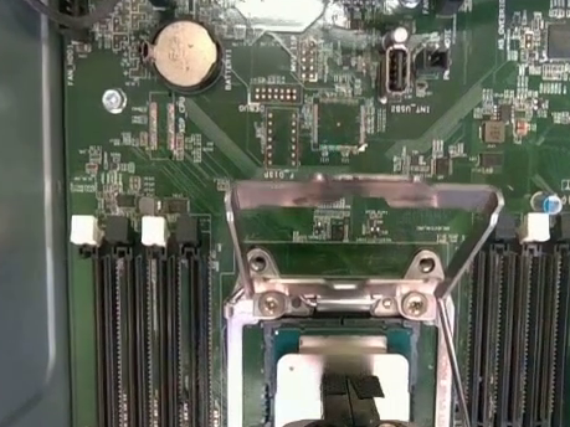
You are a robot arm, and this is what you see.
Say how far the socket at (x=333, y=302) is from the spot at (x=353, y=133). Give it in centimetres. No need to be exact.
6 cm
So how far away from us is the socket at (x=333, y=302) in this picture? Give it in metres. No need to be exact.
0.16 m
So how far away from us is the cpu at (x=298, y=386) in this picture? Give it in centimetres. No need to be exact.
16 cm
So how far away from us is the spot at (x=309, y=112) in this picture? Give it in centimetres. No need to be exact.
16 cm
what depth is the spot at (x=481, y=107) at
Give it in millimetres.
160 mm
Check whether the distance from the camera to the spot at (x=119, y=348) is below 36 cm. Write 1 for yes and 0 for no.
1
